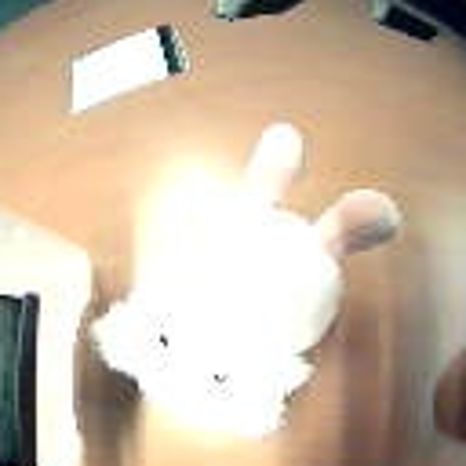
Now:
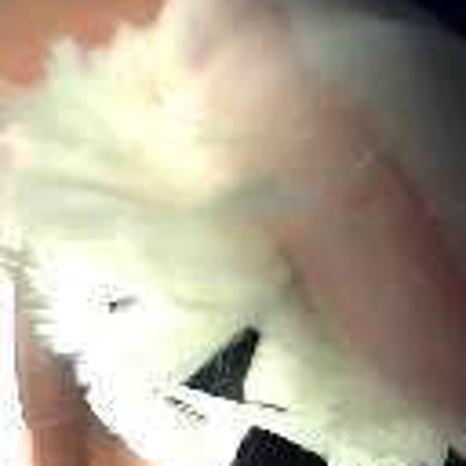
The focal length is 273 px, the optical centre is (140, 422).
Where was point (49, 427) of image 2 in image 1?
[92, 430]
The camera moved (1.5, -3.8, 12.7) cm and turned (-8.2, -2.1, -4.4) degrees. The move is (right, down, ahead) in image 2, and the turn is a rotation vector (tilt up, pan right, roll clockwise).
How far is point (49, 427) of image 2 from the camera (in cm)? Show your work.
Match in image 1: (92, 430)
Lens distortion: small
With the camera's turn undone = (92, 430) rotated by (8.2, 2.1, 4.4) degrees = (103, 388)
Shift in x = 103 − 49 = 54 px
Pixels from centre = 103 − 140 = -37 px
Depth = (focal length × move right − pixels from centre × move ahead) ÷ shift = (273 × 1.5 − (-37) × 12.7) ÷ 54 = (409.5 − (-469.9)) ÷ 54 = 879.4 ÷ 54 = 16.3 cm
